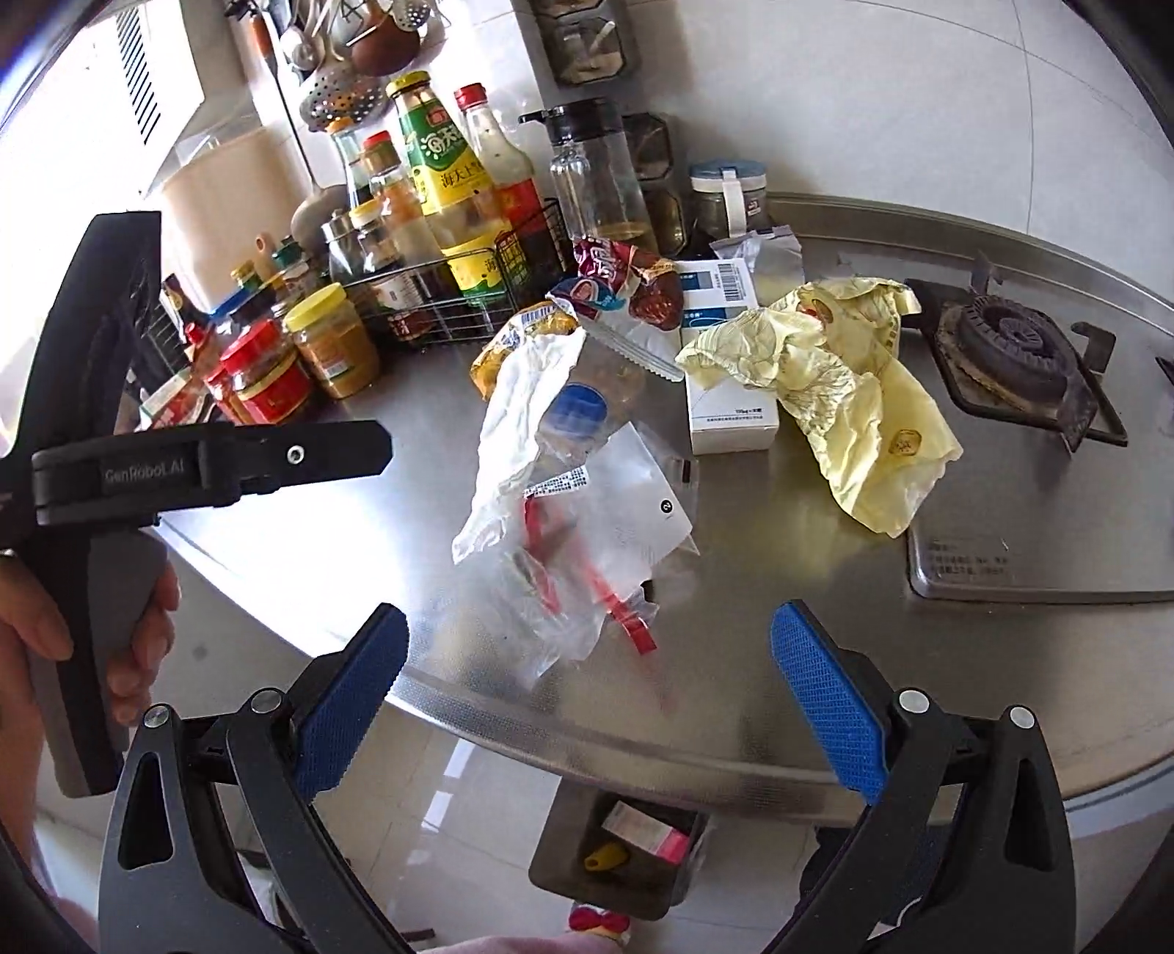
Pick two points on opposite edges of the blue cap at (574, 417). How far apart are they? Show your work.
Actual size: about 3.0 cm
Opposite edges: (565, 434), (592, 388)
Apparent size = sqrt((592 - 565)^2 + (434 - 388)^2) = 53 px
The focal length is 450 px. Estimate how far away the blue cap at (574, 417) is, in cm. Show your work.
Distance = focal length * actual size / apparent size = 450 * 3.0 / 53 = 25.5 cm
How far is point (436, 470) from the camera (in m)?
0.298
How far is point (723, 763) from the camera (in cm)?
14.2
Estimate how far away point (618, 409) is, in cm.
29.5
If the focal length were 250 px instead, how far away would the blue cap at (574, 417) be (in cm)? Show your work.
Distance = focal length * actual size / apparent size = 250 * 3.0 / 53 = 14.2 cm
